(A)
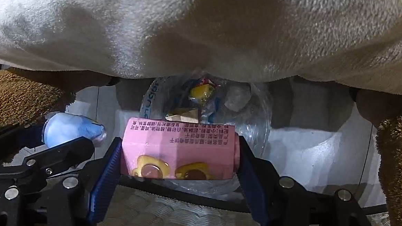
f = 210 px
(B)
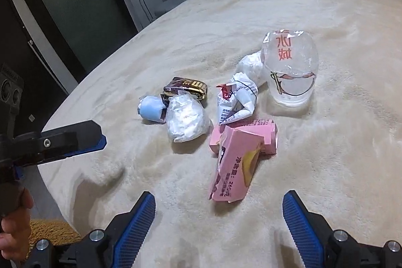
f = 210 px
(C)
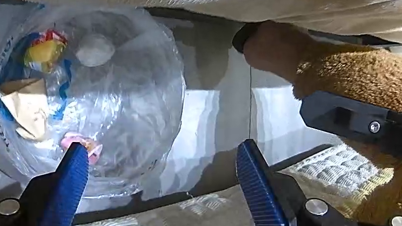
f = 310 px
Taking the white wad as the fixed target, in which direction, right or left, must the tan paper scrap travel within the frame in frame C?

right

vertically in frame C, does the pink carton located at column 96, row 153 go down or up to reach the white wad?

up

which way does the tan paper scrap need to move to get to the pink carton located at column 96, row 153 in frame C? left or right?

right

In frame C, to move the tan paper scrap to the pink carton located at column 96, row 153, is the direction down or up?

down

